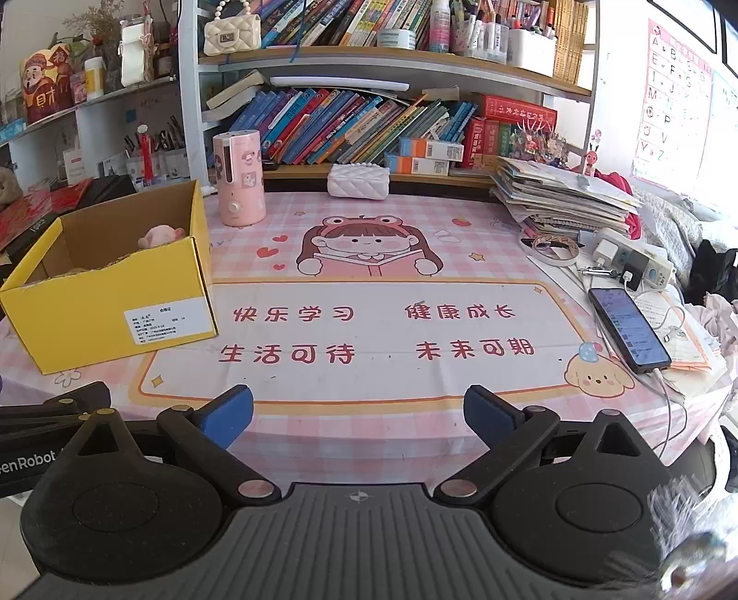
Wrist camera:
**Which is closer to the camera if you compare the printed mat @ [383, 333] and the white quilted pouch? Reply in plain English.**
That would be the printed mat.

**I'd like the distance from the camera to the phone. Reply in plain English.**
It's 34.5 centimeters away.

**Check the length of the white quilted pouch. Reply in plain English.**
Estimated 12.2 centimeters.

